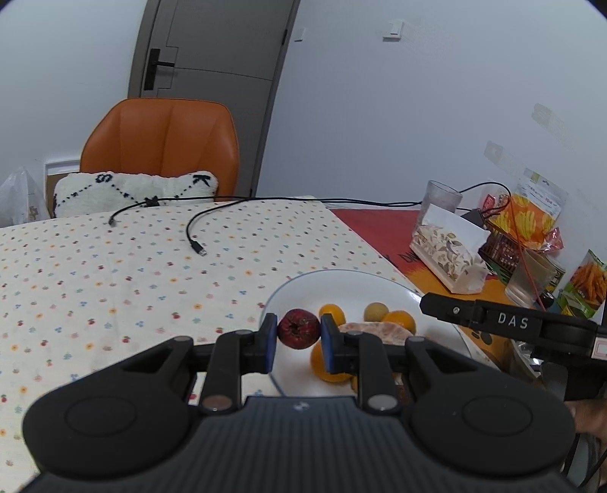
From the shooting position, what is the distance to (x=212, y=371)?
7.4 centimetres

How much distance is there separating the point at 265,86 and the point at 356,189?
0.952 m

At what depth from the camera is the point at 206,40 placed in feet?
3.791

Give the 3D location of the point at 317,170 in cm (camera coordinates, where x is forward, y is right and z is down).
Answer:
(133.6, 8.1, -40.3)

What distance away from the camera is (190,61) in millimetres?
1185

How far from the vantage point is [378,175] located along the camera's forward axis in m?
1.038

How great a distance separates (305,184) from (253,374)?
129.9 centimetres

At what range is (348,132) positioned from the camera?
3.723 ft

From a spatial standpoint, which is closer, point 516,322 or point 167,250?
point 516,322

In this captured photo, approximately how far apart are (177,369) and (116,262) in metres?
0.282

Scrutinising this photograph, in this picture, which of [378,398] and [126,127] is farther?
[126,127]

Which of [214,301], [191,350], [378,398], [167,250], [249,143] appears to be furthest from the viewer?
[249,143]

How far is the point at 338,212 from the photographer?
57.4 cm

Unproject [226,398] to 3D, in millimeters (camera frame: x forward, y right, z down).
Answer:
(62, -19, 36)

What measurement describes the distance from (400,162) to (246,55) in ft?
3.720

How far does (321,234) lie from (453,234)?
22.7cm

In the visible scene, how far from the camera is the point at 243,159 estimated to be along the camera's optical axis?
172.4 centimetres

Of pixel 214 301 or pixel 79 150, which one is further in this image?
pixel 79 150

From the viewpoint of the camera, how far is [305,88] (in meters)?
1.323

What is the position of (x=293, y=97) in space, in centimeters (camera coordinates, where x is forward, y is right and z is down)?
(142.6, -4.5, -88.5)

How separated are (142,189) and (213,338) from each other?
56.1 cm

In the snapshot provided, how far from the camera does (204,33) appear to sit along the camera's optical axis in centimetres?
112.2

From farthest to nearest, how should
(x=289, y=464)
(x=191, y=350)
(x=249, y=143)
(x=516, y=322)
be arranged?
(x=249, y=143) > (x=516, y=322) > (x=191, y=350) > (x=289, y=464)
